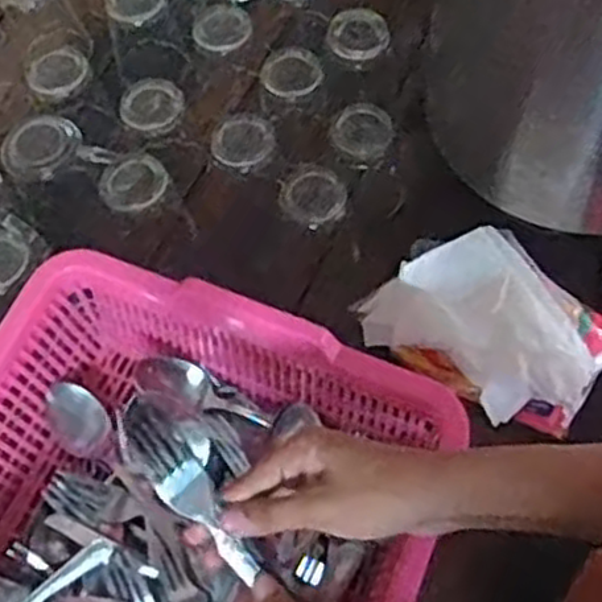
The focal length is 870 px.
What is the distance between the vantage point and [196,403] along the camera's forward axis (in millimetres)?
628

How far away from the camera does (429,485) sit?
1.502 feet

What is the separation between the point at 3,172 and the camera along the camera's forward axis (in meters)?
0.701

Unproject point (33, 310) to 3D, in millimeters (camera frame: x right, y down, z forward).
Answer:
(-188, 4, 633)

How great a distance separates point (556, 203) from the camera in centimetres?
60.1

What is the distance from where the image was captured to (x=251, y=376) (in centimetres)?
63.7

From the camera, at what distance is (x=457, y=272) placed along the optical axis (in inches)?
24.24

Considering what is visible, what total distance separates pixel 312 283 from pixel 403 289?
0.432 feet

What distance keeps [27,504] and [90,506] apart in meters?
0.052

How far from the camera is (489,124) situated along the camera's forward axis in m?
0.571

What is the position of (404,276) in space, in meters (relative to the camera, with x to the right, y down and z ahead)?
(0.075, -0.019, 0.619)

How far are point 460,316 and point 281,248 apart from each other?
0.205 meters

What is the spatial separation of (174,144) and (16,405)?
0.262 metres

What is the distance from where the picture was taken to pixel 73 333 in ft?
2.142

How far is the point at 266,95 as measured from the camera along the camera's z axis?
722mm

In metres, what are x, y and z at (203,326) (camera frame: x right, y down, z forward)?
(-0.066, 0.015, 0.609)
